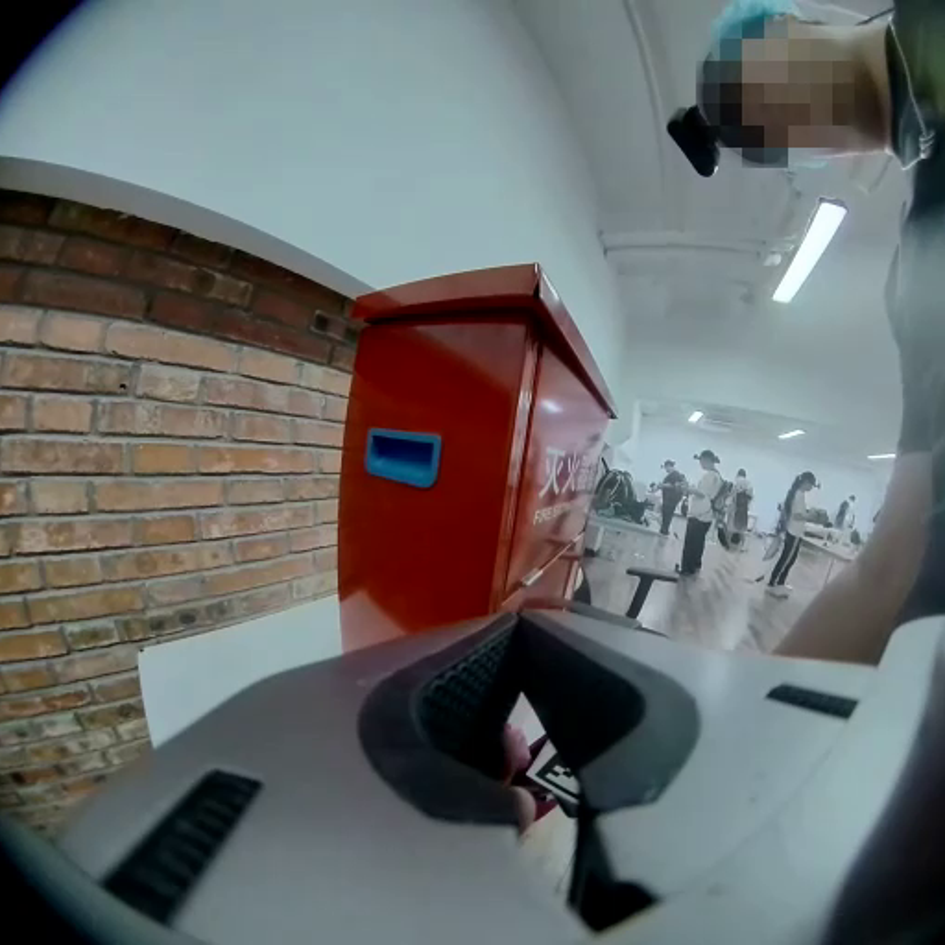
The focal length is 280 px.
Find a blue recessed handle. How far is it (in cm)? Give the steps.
Pixel: (401, 458)
Endpoints: (400, 480), (405, 432)
Apparent span = sqrt((405 - 400)^2 + (480 - 432)^2) = 48 px
Physical span ≈ 3.6 cm
Depth = focal length * physical span / apparent span = 280 * 3.6 / 48 = 21.0 cm
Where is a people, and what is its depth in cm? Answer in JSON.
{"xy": [705, 490], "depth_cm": 317.4}
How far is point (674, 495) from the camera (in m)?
3.319
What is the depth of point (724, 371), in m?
2.630
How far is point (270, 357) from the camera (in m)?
0.398
